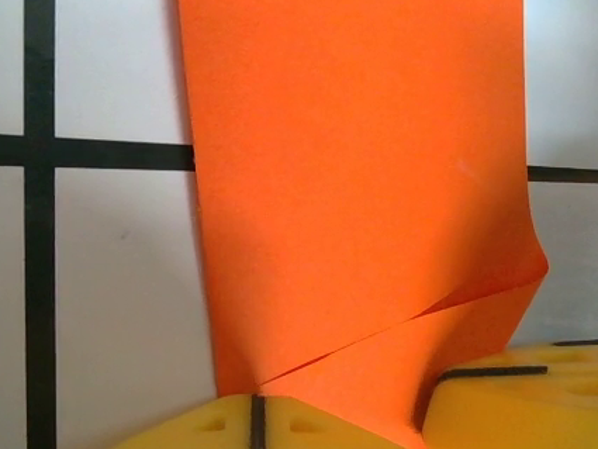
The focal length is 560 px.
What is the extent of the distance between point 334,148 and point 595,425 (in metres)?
0.064

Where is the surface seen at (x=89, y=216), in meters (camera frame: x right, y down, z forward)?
(-0.029, -0.001, 0.075)

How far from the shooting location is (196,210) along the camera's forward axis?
86 mm

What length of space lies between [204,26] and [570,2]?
0.113 m

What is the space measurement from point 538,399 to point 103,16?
0.099 m

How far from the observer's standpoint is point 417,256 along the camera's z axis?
119 millimetres

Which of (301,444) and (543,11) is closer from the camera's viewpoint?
(301,444)

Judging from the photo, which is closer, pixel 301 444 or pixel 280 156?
pixel 301 444

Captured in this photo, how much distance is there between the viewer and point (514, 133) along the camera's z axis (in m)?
0.138

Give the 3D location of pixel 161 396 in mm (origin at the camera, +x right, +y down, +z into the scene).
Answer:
(-21, 27, 85)

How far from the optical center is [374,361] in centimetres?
11.2

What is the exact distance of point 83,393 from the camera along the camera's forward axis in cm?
7.7

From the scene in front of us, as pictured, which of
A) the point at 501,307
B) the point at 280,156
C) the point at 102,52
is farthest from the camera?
the point at 501,307

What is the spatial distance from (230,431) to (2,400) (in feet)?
0.101

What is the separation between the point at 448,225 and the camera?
125mm

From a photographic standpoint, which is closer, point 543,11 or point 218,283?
point 218,283

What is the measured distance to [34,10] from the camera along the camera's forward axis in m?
0.068

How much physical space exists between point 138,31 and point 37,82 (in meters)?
0.016

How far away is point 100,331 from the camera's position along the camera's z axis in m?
0.078

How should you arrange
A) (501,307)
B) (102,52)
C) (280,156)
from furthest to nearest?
(501,307) → (280,156) → (102,52)

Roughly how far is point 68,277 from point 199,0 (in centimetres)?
4.5

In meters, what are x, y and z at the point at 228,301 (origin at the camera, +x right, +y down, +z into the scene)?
(-0.012, 0.013, 0.091)

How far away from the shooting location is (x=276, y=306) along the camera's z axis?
3.76 inches
